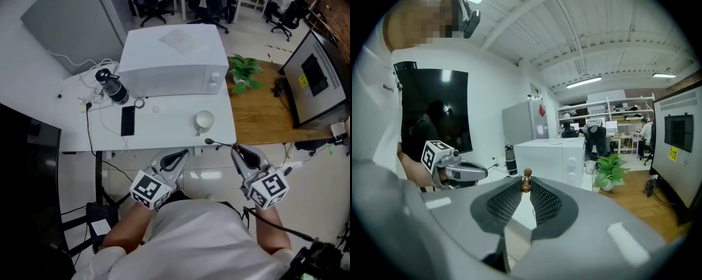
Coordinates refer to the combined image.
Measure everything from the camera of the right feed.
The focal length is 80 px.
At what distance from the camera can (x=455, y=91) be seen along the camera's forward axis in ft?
1.600

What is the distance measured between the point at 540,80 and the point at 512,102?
49.68 inches

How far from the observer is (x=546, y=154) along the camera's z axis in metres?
0.450

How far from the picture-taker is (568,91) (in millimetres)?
3287

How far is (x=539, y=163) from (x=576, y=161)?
0.218 metres

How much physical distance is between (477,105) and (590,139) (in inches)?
85.30

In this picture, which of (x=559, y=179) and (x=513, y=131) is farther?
(x=513, y=131)

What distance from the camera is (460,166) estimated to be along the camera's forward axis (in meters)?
0.175

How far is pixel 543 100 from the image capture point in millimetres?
2070

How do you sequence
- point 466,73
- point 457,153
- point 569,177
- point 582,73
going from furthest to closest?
point 582,73
point 466,73
point 569,177
point 457,153

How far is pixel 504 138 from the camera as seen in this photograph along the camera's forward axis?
1325mm

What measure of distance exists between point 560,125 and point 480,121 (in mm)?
3036

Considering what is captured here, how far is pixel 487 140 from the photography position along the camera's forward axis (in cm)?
110.6

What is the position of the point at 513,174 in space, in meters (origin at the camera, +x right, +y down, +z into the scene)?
(-0.113, 0.311, 0.662)

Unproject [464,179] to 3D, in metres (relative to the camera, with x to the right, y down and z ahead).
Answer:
(-0.153, 0.101, 0.160)

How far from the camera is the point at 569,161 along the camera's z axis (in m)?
0.354

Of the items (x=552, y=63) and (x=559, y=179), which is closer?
(x=559, y=179)
